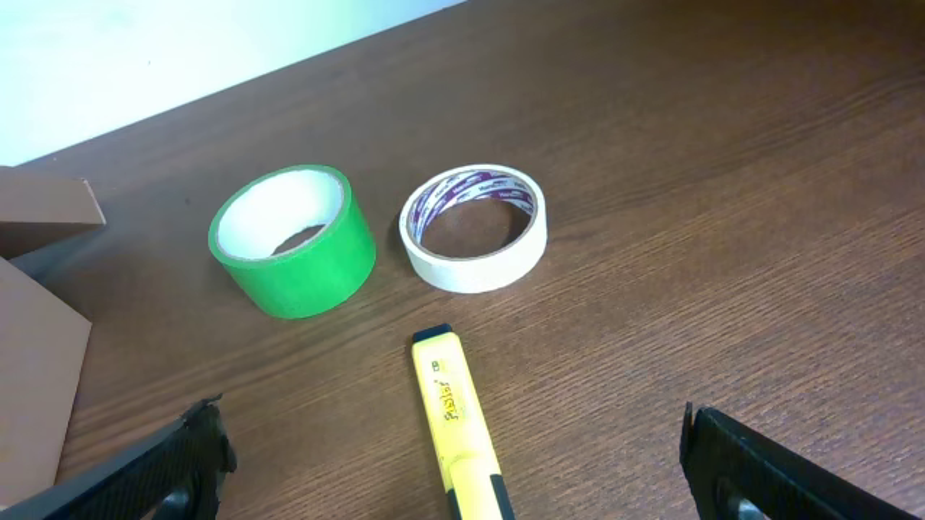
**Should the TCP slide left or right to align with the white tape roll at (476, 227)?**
right

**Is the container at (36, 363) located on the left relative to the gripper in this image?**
yes

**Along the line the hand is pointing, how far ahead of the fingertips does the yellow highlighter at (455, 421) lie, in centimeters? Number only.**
9.1

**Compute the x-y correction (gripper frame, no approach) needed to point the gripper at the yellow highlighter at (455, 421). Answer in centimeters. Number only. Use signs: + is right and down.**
(-0.2, 8.4)

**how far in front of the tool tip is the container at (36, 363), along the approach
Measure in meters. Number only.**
0.144

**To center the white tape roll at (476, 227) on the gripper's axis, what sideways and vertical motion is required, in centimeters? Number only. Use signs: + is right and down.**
(1.0, 4.1)

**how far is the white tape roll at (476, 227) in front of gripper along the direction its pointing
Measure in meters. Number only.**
0.223

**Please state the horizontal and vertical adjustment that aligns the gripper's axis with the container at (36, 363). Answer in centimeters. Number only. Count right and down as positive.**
(-24.3, 9.4)

